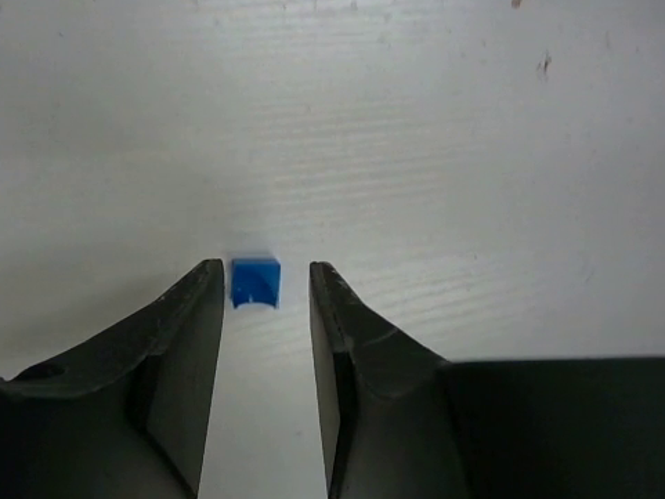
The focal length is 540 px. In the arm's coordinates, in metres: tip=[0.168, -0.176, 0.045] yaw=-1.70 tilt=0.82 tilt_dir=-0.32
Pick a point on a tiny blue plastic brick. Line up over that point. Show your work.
Tiny blue plastic brick: at (253, 284)
Going straight down, the gripper lands at: (254, 248)
Gap right in the image: about -0.001 m
Gap up in the image: about -0.011 m
Image right, in the arm's axes = (cos(yaw), sin(yaw)) = (cos(-1.70), sin(-1.70)) = (-0.129, -0.992)
Image up, in the arm's axes = (-sin(yaw), cos(yaw)) = (0.992, -0.129)
Move = gap right * image right + gap up * image up = -0.001 * (-0.129, -0.992) + (-0.011) * (0.992, -0.129) = (-0.011, 0.002) m
New position = tip + move = (0.168, -0.176) + (-0.011, 0.002) = (0.157, -0.174) m
Length of the move = sqrt((-0.011)^2 + 0.002^2) = 0.011 m
Already lined up (within 0.02 m)? 0.011 < 0.02, so yes
